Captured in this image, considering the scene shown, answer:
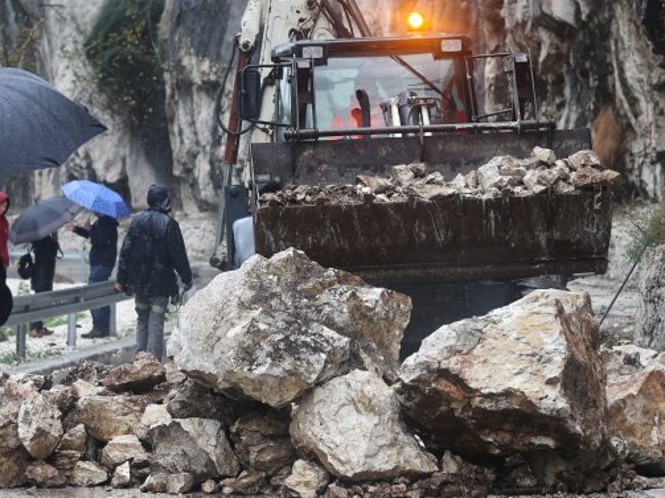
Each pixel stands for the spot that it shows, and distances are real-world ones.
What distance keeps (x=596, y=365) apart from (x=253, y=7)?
19.0 meters

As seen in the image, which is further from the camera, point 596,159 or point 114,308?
point 114,308

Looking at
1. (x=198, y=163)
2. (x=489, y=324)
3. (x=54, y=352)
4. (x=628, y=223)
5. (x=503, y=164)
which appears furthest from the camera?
(x=198, y=163)

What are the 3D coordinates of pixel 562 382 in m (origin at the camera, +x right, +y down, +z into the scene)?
(1.32, 0.77, 17.11)

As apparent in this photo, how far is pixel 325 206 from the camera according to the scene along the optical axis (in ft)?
76.8

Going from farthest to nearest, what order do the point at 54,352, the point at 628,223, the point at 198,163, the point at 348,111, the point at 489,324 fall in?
the point at 198,163
the point at 628,223
the point at 54,352
the point at 348,111
the point at 489,324

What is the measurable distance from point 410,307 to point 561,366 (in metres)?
3.10

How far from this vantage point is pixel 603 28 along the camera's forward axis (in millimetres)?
42906

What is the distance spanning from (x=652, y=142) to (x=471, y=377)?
22700 millimetres

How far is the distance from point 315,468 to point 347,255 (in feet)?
18.3

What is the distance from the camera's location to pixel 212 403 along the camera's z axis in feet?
63.0

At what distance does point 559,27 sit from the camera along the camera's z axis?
4620 cm

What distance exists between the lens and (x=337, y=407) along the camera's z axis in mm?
18103

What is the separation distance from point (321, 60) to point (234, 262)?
3801mm

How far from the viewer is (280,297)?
19.3m

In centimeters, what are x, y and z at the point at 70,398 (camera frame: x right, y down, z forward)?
(-175, 100, 1990)

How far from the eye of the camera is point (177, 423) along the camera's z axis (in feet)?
61.5

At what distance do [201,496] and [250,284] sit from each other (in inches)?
69.3

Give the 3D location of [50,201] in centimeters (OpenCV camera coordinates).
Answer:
(-386, -65, 4077)

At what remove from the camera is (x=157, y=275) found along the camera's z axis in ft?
98.4

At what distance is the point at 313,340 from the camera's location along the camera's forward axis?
735 inches

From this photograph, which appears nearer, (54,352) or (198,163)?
(54,352)

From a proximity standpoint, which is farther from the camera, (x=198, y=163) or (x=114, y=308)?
(x=198, y=163)
